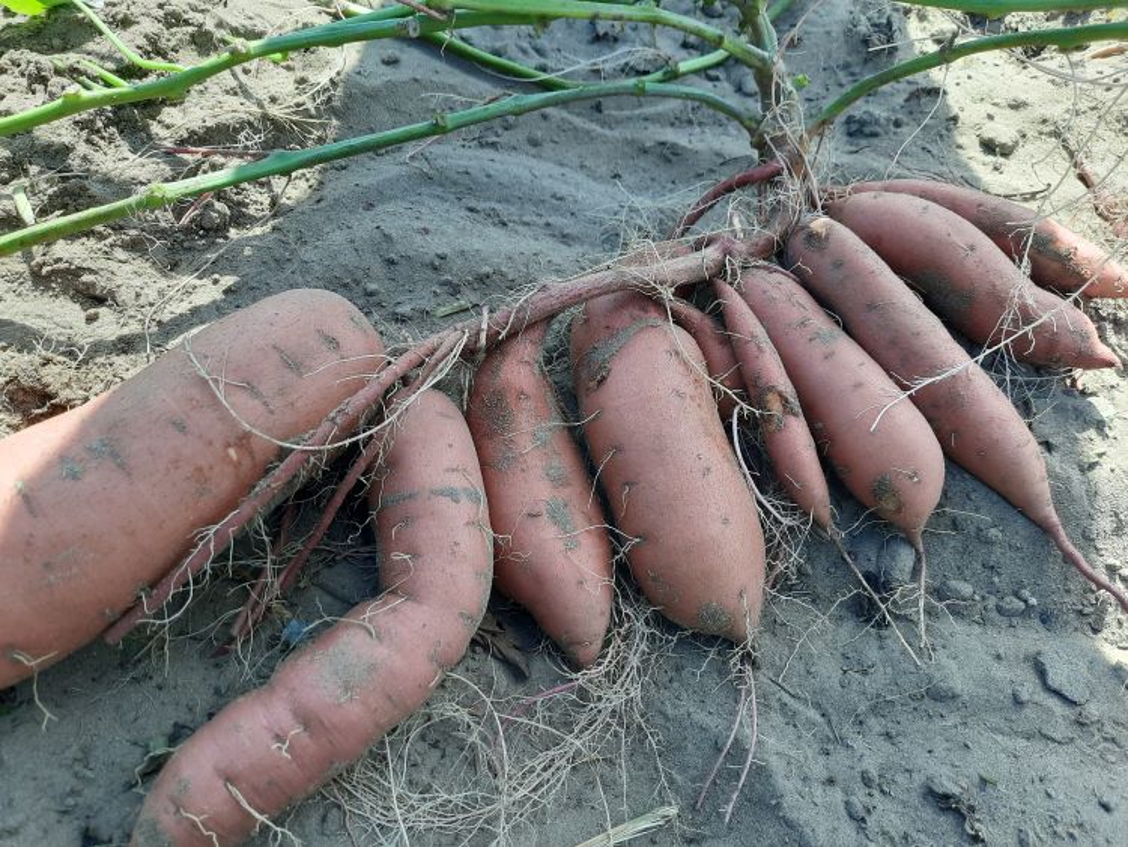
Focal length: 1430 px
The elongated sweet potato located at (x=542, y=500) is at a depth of 0.611 metres.
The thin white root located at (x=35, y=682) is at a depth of 0.551 metres.
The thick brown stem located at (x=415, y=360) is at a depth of 0.615 metres.
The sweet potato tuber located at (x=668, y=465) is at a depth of 0.608 metres.
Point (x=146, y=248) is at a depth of 0.714 metres.
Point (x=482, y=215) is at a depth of 0.770 metres.
